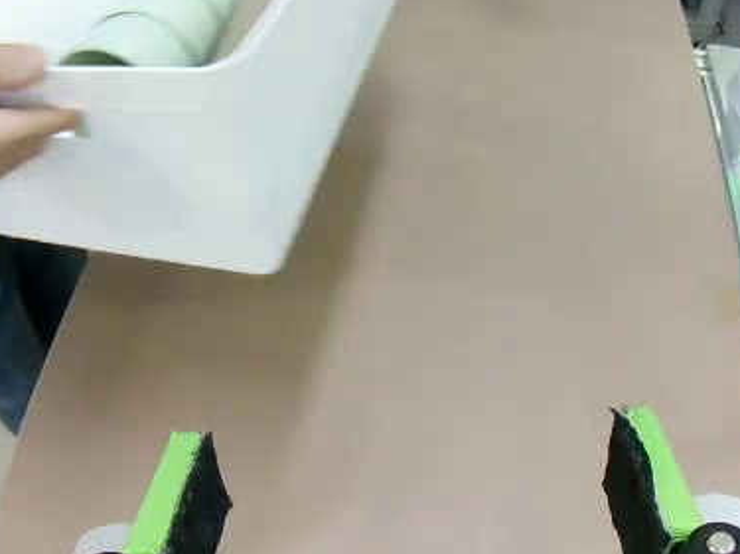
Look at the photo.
Prompt: At what distance from the camera does the surface at (600, 221) appear, in cm?
Response: 64.2 centimeters.

Prompt: How far is the surface at (474, 34) from where the picture was taken, in cm?
Response: 80.1 centimeters.

Prompt: Which sits further from the lens, the surface at (285, 308) or the surface at (648, 129)?
Response: The surface at (648, 129).

